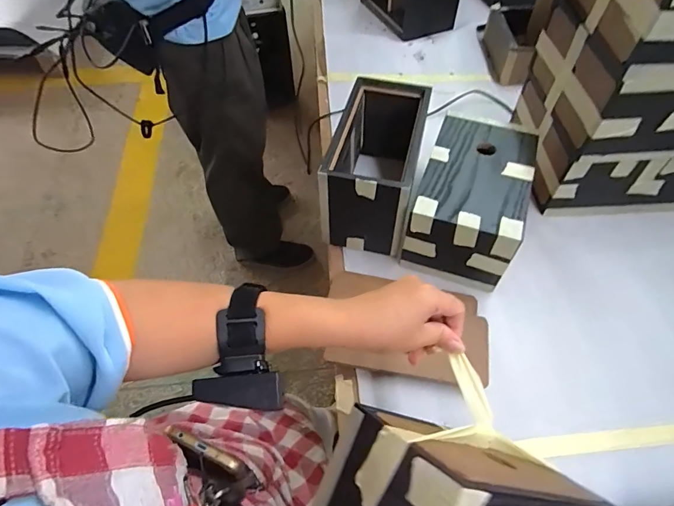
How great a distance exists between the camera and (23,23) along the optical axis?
80.69 inches

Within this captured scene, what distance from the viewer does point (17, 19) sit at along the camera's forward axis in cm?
205.3

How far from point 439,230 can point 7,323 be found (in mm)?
412

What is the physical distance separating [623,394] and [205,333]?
52.0cm

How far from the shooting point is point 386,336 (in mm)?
317

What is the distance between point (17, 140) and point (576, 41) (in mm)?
2075

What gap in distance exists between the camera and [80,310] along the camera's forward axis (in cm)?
26.3

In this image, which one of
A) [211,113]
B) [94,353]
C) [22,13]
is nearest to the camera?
[94,353]

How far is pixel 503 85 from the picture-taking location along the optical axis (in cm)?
83.1

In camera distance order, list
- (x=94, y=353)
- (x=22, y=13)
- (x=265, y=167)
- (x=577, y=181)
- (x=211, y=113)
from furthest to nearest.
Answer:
(x=22, y=13) → (x=265, y=167) → (x=211, y=113) → (x=577, y=181) → (x=94, y=353)

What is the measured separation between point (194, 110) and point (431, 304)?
0.835m

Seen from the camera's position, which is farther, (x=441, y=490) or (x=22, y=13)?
(x=22, y=13)

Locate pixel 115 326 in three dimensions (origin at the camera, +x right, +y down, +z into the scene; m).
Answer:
(-0.150, 0.051, 0.275)

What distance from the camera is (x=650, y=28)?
40.8cm

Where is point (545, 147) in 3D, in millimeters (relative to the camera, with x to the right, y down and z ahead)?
(309, -151, 607)

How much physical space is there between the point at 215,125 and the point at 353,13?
0.413 metres

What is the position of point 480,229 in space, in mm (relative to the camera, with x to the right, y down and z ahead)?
(168, -25, 471)

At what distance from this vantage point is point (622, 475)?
0.409m

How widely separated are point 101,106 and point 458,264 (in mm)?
2015

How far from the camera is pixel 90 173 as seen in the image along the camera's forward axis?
1.759 m

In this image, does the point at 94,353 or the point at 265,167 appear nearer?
the point at 94,353

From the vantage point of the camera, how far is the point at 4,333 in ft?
0.723
